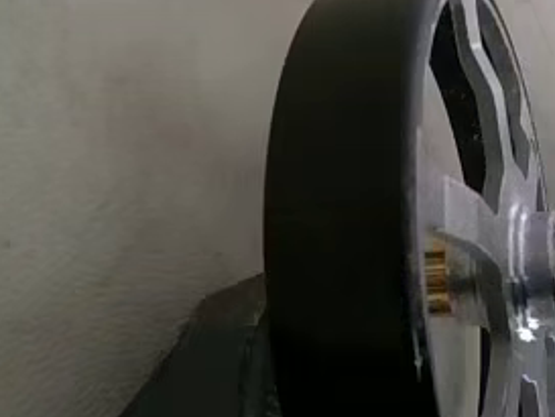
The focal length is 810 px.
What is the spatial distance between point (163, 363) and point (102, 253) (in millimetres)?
16

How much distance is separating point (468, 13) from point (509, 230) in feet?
0.112

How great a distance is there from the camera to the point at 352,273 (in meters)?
0.077

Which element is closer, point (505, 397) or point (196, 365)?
point (196, 365)

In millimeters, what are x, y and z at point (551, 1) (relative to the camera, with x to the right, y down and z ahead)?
(80, -60, 229)

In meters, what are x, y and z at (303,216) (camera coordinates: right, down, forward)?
(0.003, 0.001, 0.083)

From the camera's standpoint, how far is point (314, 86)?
0.301 feet

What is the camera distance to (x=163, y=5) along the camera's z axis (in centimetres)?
11.0

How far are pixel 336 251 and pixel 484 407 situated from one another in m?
0.055

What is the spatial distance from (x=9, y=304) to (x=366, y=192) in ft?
0.126

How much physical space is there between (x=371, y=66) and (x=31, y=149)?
38 mm

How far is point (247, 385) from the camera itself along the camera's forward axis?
0.249 feet

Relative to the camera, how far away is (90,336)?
0.088m

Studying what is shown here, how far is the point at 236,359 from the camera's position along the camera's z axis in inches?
3.08

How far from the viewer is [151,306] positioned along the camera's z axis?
9.3 cm

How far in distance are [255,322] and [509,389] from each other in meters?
0.053

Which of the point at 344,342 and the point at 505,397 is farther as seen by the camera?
the point at 505,397

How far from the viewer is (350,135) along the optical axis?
0.084 meters

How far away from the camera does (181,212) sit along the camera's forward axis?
0.331 feet

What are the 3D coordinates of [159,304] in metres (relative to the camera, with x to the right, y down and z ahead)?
(-0.013, 0.011, 0.094)
